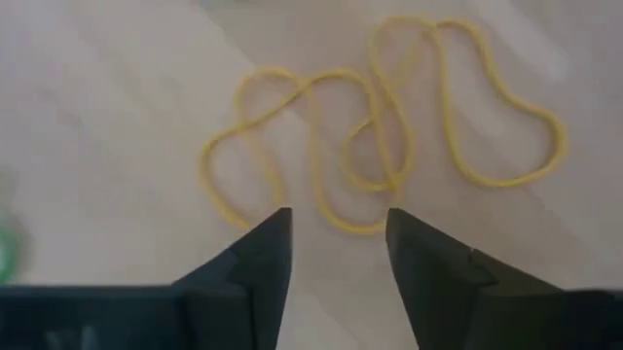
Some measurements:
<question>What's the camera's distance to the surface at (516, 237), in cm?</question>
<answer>12.0cm</answer>
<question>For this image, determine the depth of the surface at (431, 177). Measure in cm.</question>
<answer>12.1cm</answer>
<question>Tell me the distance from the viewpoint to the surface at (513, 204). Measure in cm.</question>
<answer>12.0cm</answer>
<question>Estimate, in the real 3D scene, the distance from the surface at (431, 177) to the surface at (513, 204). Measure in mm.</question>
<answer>33mm</answer>
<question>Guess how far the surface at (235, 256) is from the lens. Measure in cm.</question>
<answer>6.9cm</answer>
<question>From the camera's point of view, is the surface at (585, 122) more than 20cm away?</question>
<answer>no</answer>
